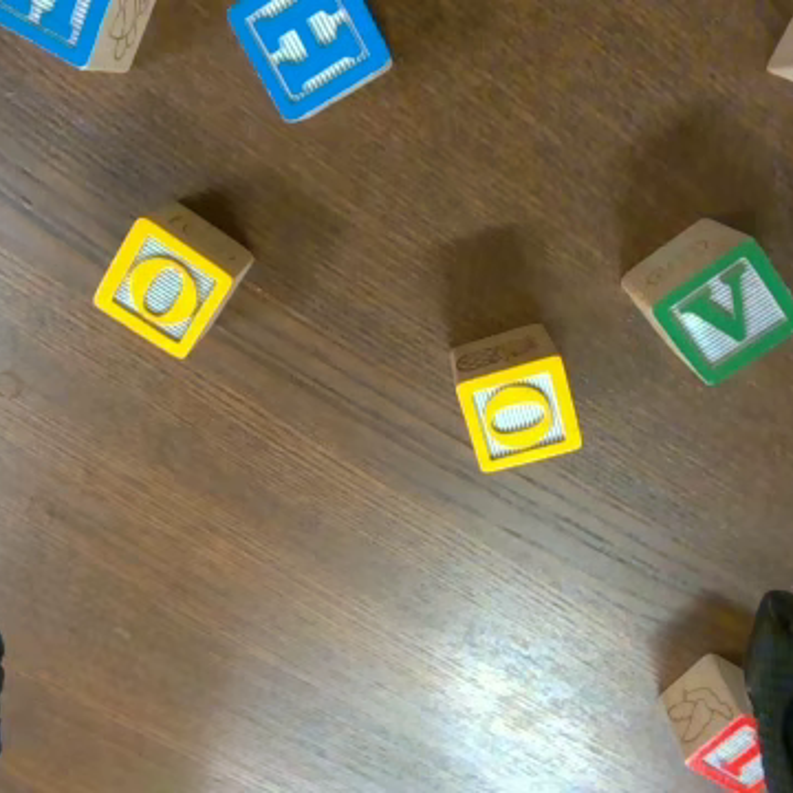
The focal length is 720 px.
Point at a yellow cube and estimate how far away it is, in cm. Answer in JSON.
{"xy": [181, 265], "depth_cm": 19.4}
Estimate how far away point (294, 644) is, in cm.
28.2
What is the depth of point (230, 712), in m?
0.300
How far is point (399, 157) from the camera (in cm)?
20.7
